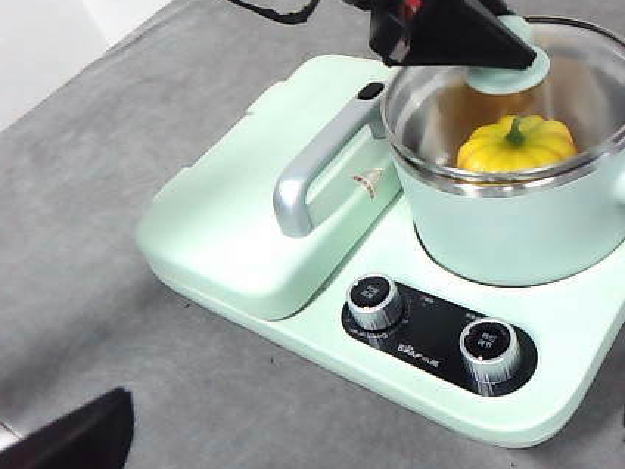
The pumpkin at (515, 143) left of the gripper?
no

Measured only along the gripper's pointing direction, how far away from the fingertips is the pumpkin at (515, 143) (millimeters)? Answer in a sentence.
Ignoring sideways offset, the pumpkin at (515, 143) is ahead of the fingertips along the approach axis by 325mm.

